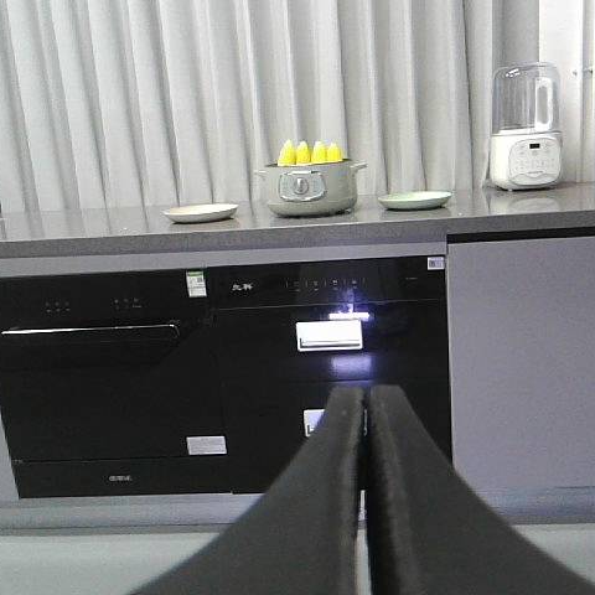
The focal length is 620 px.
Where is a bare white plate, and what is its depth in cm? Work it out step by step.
Pixel: (190, 213)
Edges: (166, 215), (234, 211)
Span in the image = √((234 − 166)² + (215 − 211)²) = 68 px
Real span ≈ 17.4 cm
Distance from the camera = focal length × real span ÷ span in the image = 620 × 17.4 ÷ 68 = 158.6 cm
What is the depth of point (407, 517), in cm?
7.5
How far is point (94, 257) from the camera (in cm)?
150.3
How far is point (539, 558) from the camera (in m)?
0.067
